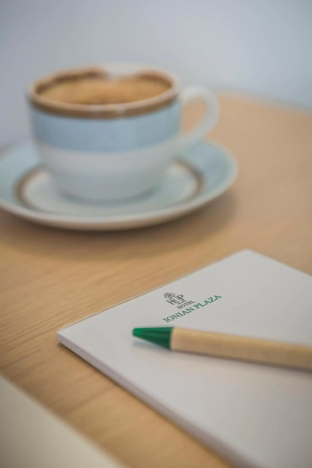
> Tell me how long the coffee foam is, end to end.
It's about 8 cm long.
> For my lab report, what is the width of the cup handle?
Approximately 2 cm.
> Jaw opening for the coffee cup?
I'd put it at 11 cm.
> What's the camera's distance to the cup handle?
About 53 cm.
> From this vantage point, how far off is the coffee foam?
About 52 cm.
> What's the z-distance of the coffee cup from the camera?
Roughly 47 cm.
